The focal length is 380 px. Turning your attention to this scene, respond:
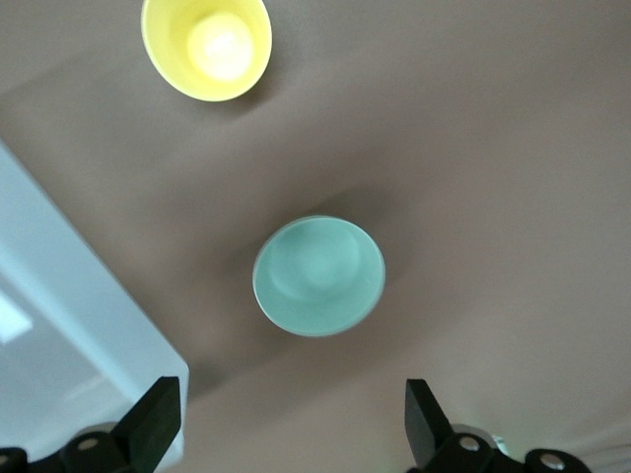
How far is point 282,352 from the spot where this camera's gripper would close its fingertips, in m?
0.239

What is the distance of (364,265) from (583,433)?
40.3cm

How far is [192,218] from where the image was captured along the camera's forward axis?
13.13 inches

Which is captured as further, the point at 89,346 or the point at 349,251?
the point at 349,251

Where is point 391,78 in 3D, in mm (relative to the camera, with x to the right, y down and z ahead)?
(60, -133, 313)

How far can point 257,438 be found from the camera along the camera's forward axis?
17.13 inches

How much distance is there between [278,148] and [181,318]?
0.613 ft

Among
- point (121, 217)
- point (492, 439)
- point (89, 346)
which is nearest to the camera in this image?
point (89, 346)

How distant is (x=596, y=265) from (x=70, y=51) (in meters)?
0.522

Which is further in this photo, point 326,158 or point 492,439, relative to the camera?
point 492,439

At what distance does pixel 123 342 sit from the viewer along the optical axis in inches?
11.81

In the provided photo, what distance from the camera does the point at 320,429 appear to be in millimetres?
442

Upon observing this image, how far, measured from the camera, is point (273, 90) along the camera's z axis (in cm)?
30.4

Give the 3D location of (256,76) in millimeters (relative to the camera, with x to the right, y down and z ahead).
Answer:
(-44, -117, 271)

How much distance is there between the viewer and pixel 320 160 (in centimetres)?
33.0

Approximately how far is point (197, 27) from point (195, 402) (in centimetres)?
35.4

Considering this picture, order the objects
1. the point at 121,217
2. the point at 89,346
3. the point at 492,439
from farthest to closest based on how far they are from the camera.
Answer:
the point at 492,439, the point at 121,217, the point at 89,346

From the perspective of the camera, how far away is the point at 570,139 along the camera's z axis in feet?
1.150

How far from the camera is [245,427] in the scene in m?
0.427

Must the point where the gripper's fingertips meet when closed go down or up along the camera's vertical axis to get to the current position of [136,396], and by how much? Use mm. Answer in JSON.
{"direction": "down", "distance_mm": 52}

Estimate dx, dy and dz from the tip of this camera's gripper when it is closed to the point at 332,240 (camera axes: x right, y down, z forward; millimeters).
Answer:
(23, -62, 189)

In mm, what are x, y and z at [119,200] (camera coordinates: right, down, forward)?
(-167, -34, 319)

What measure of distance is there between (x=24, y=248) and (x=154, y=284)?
11.5 cm

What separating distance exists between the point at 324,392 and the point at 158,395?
12.52 inches

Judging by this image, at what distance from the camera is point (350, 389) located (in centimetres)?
42.5

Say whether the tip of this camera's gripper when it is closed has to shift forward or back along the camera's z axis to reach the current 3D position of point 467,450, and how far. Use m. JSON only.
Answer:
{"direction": "back", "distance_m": 0.064}
